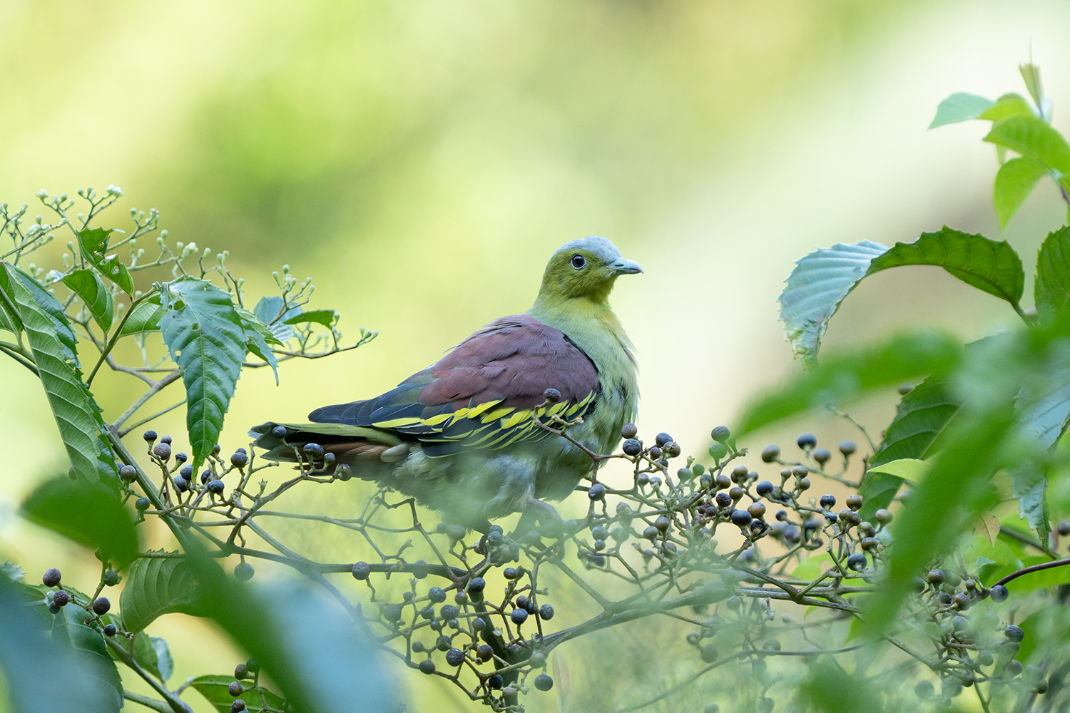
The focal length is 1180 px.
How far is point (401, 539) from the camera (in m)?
0.50
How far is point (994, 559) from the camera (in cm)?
50.3
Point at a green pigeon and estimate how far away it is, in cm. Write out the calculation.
Pixel: (493, 405)
Opposite edges: (278, 460), (625, 335)
Apparent size = sqrt((625 - 278)**2 + (460 - 335)**2) = 369 px
Actual size ~ 21.0 cm
Distance = focal length * actual size / apparent size = 1180 * 21.0 / 369 = 67.2 cm
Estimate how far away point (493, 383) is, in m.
0.68
